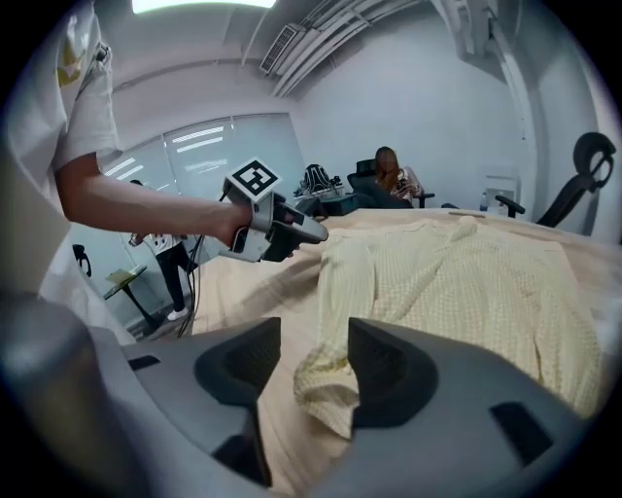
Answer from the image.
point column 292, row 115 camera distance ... 226 centimetres
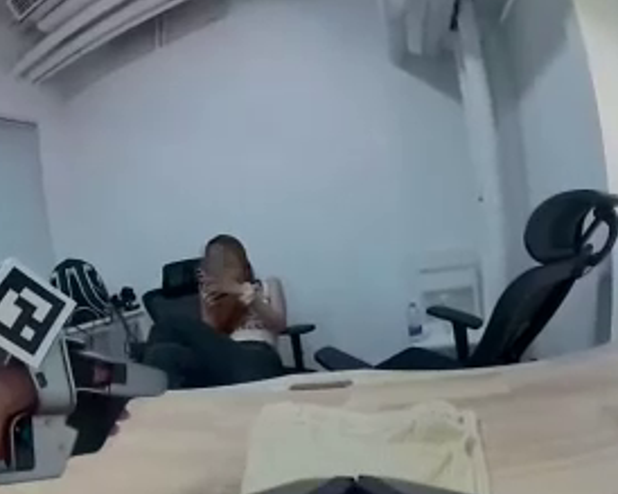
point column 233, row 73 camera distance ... 217 centimetres
